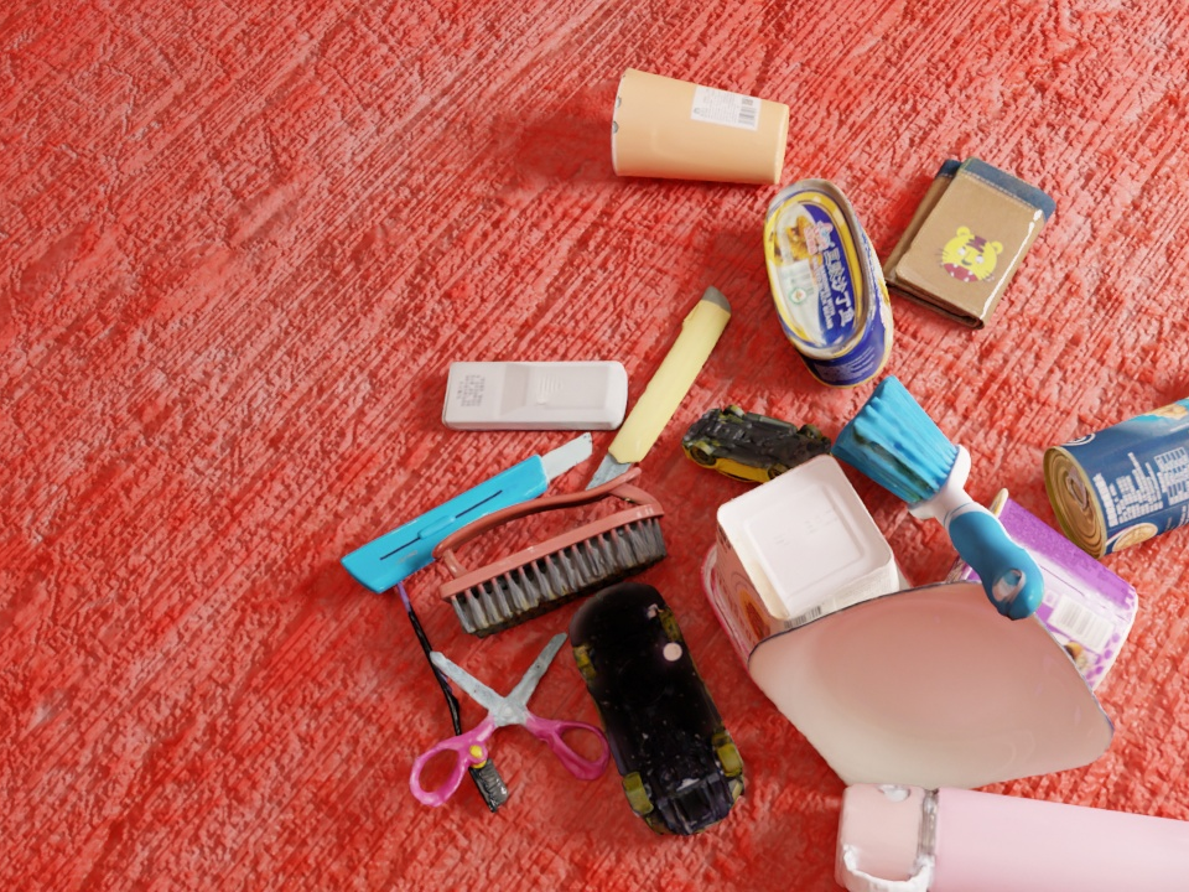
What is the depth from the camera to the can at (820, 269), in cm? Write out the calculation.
Opposite edges: (797, 182), (857, 384)
Actual size parallel to the image plane ~ 14.6 cm
Size in the image = sqrt((857 - 797)**2 + (384 - 182)**2) = 211 px
Focal length ~ 1140 px
Depth = focal length * actual size / size in the image = 1140 * 14.6 / 211 = 78.9 cm
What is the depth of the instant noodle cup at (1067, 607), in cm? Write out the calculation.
Opposite edges: (1000, 489), (1121, 650)
Actual size parallel to the image plane ~ 11.9 cm
Size in the image = sqrt((1121 - 1000)**2 + (650 - 489)**2) = 201 px
Depth = focal length * actual size / size in the image = 1140 * 11.9 / 201 = 67.5 cm
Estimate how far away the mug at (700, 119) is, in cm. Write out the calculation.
Opposite edges: (611, 121), (787, 134)
Actual size parallel to the image plane ~ 13.1 cm
Size in the image = sqrt((787 - 611)**2 + (134 - 121)**2) = 176 px
Depth = focal length * actual size / size in the image = 1140 * 13.1 / 176 = 84.9 cm
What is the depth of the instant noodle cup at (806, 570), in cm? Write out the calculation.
Opposite edges: (708, 599), (872, 517)
Actual size parallel to the image plane ~ 10.8 cm
Size in the image = sqrt((872 - 708)**2 + (599 - 517)**2) = 183 px
Depth = focal length * actual size / size in the image = 1140 * 10.8 / 183 = 67.3 cm
